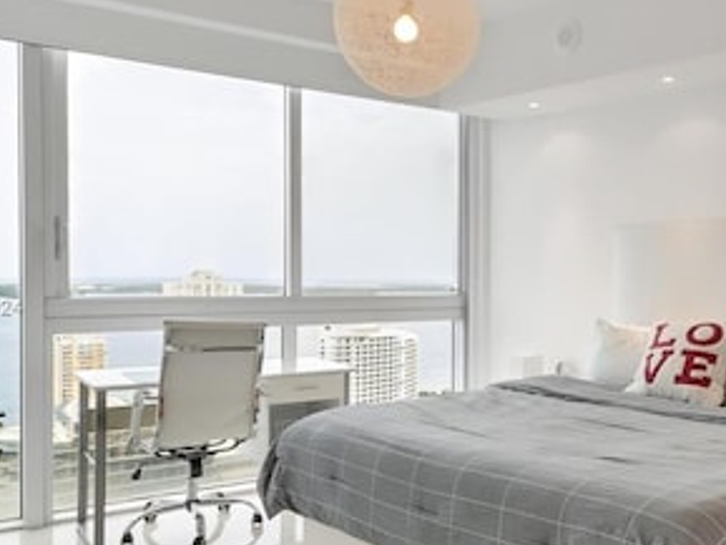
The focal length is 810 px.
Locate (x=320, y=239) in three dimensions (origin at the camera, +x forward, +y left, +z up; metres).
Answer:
(5.25, 0.24, 0.20)

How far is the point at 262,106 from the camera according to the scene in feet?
16.7

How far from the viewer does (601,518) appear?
1.96 m

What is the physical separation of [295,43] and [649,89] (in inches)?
80.6

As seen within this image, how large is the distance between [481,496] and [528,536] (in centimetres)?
22

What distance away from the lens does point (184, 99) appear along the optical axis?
4.84m

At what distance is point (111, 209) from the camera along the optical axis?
15.1 ft

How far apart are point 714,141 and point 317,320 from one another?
8.54 feet

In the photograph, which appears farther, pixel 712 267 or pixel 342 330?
pixel 342 330

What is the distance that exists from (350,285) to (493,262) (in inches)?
41.7

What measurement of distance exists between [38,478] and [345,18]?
2.91 metres

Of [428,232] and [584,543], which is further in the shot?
[428,232]

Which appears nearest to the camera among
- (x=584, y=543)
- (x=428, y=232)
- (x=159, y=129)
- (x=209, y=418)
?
(x=584, y=543)

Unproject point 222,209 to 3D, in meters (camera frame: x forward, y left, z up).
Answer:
(4.93, 0.78, 0.36)

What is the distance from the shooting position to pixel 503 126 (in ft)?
18.2

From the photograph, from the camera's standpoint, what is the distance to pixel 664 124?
4.41 metres

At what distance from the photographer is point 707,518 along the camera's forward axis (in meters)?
1.82

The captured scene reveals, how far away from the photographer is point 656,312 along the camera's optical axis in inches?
170

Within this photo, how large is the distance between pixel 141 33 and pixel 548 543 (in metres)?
3.57

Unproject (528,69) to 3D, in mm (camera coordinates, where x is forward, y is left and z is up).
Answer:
(4596, -961, 1166)

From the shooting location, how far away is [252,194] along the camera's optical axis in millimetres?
5040

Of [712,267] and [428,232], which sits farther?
[428,232]

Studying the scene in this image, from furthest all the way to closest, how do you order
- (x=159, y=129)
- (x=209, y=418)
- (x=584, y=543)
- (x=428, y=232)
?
(x=428, y=232) > (x=159, y=129) > (x=209, y=418) > (x=584, y=543)
